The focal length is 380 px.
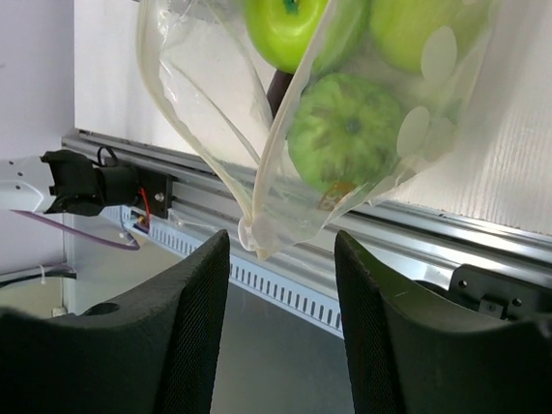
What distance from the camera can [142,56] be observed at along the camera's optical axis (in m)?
0.184

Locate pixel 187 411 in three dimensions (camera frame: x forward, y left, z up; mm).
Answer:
(88, 21, -48)

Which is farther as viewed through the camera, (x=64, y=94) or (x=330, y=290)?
(x=64, y=94)

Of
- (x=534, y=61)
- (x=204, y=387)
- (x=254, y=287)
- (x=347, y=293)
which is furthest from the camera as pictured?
(x=254, y=287)

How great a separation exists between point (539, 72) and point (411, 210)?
0.141 meters

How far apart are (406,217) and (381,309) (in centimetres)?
28.3

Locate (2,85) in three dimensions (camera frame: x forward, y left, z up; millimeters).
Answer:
(731, 525, 233)

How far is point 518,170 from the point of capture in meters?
0.283

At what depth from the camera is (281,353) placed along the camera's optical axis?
0.464m

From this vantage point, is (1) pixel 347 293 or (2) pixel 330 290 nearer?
(1) pixel 347 293

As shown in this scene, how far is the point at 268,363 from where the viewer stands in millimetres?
481

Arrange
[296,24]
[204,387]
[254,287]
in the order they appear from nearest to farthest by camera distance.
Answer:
[204,387]
[296,24]
[254,287]

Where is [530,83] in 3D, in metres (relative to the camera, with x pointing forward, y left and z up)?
(0.274, -0.187, 0.090)

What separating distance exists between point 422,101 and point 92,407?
8.97 inches

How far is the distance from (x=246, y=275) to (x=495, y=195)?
303 millimetres

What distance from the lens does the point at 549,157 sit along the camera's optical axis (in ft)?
0.886

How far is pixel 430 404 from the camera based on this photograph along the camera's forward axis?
6.1 cm

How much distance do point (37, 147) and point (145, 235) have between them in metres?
0.367

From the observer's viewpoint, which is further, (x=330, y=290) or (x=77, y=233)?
(x=77, y=233)

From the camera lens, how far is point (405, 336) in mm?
65

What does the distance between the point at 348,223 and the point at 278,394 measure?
0.247m

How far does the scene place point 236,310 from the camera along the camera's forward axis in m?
0.512

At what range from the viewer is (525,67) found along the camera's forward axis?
10.80 inches
